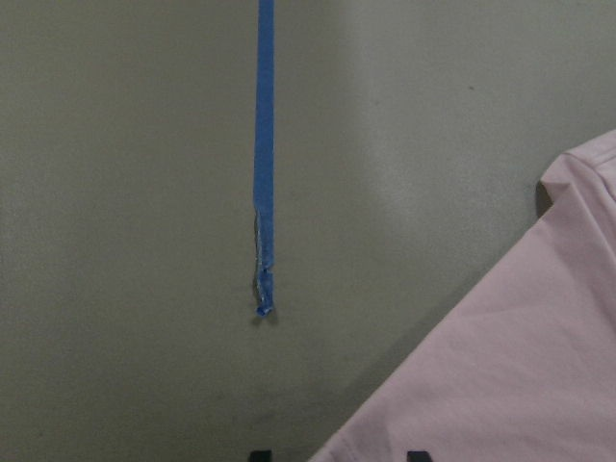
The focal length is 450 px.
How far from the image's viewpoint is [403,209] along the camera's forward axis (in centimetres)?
22.1

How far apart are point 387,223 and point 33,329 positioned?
0.530ft

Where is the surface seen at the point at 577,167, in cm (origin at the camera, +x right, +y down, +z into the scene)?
(14.0, -3.4, 23.2)

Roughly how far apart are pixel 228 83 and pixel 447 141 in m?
0.127

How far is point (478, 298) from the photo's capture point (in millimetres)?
198

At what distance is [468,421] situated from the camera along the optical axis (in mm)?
173

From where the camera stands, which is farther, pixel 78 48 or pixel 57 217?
pixel 78 48

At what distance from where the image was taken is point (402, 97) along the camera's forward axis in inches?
10.15

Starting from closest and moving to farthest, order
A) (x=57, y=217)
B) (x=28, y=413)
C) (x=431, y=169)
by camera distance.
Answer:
(x=28, y=413) → (x=57, y=217) → (x=431, y=169)

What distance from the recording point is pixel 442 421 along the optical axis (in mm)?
173

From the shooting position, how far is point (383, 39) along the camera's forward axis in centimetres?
28.1

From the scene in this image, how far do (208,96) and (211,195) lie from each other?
6.7 centimetres

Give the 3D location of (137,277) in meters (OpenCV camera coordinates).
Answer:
(-0.076, 0.019, 0.198)

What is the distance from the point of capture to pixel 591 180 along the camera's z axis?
228mm

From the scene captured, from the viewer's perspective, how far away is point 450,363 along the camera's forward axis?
0.184m

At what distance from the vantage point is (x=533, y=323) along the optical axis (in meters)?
0.194

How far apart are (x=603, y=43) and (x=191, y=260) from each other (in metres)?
0.293

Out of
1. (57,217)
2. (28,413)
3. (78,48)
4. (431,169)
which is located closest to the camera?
(28,413)

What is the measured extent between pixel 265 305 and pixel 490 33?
232 millimetres

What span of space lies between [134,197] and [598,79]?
27.9 centimetres

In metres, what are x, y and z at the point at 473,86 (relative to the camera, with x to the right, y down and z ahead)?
(0.097, -0.087, 0.265)

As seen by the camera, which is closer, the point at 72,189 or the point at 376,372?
the point at 376,372

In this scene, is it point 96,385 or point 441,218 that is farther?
point 441,218
